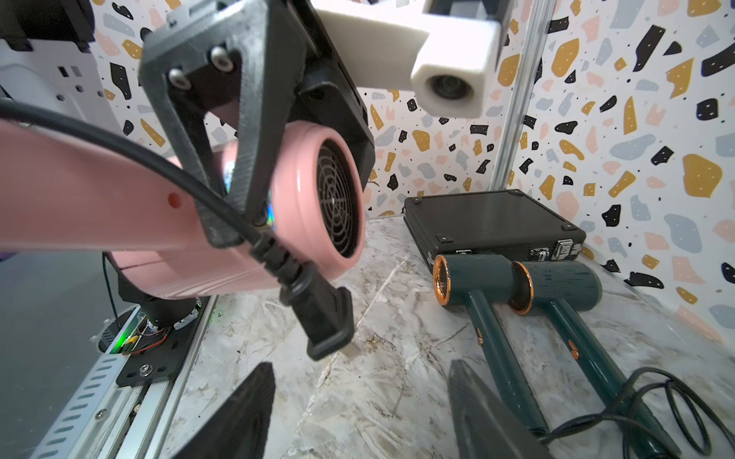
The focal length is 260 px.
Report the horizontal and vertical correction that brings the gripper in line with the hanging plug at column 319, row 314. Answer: Left by 1.6 cm, then up by 2.2 cm
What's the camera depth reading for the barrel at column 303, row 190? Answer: Approx. 9.2 cm
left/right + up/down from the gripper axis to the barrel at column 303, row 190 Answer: Left by 2.2 cm, then up by 5.8 cm
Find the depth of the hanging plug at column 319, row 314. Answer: Approx. 9.1 cm
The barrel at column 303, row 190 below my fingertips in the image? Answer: No
